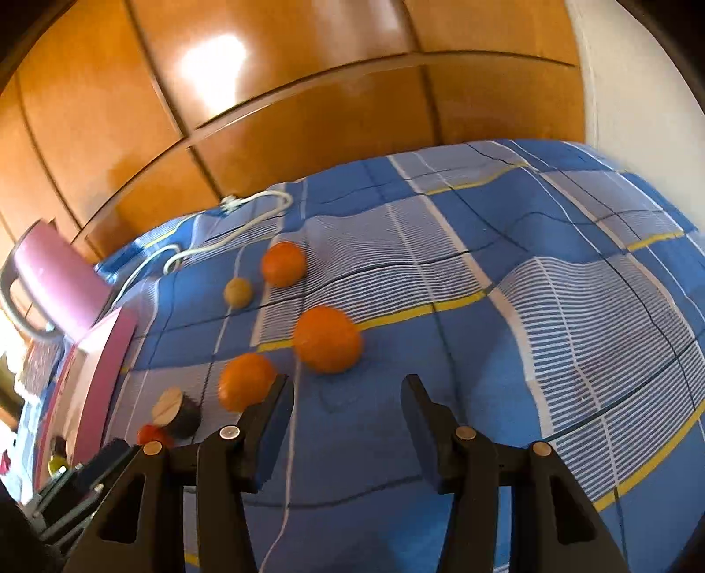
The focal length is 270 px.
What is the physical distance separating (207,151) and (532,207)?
467 millimetres

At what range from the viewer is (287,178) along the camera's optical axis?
412 mm

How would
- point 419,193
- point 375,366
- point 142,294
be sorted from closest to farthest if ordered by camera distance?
point 375,366 → point 419,193 → point 142,294

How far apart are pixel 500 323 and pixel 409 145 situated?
1.198ft

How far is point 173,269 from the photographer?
303 millimetres

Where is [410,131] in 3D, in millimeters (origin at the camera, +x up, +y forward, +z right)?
(286, 364, 104)

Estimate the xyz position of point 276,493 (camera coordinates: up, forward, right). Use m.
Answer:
(-0.097, 0.115, -0.036)

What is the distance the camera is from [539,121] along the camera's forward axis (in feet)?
1.056

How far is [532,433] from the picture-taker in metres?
0.097

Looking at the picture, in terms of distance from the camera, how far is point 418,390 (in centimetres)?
9.8

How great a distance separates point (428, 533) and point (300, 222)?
0.299m

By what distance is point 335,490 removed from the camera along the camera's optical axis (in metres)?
0.110

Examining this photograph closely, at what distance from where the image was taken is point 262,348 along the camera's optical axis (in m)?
0.191

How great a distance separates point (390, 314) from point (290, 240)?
0.152 meters

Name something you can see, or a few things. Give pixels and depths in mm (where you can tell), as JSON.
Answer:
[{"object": "white cord", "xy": [255, 222]}, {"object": "small tan fruit", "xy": [238, 291], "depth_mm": 225}]

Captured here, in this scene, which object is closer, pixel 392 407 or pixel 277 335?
pixel 392 407

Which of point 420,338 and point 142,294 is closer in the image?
point 420,338

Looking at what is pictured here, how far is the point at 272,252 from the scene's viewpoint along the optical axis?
0.221 meters
